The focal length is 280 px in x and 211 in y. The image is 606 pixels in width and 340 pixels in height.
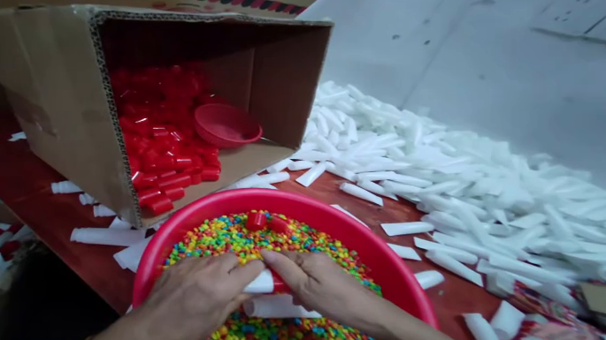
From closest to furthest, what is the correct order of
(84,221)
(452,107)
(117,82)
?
(84,221) < (117,82) < (452,107)

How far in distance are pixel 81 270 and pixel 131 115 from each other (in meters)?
0.303

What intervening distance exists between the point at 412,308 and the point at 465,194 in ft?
1.568

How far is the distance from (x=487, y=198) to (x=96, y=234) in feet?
2.719

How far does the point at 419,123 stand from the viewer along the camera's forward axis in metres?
0.885

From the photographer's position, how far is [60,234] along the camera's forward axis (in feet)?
1.059

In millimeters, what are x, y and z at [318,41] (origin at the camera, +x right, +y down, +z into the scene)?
(21, -272, 455)

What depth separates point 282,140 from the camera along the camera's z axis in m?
0.594

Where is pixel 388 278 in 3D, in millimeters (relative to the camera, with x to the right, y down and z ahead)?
(103, 187, 420)

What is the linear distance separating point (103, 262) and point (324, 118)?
0.700 meters

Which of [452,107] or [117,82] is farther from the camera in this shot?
[452,107]

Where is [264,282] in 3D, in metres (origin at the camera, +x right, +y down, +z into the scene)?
(-0.038, 0.138, 0.263)

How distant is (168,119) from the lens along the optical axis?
498 mm

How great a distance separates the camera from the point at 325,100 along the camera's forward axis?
0.866m

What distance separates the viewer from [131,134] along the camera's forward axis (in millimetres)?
363

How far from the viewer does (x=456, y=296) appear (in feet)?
1.926

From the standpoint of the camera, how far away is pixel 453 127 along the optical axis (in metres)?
0.968

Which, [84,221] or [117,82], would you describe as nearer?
[84,221]

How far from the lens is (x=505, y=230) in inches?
29.58

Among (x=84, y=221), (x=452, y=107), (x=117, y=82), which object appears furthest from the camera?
(x=452, y=107)

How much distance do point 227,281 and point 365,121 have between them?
0.771 m

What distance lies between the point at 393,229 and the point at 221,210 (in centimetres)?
40.1
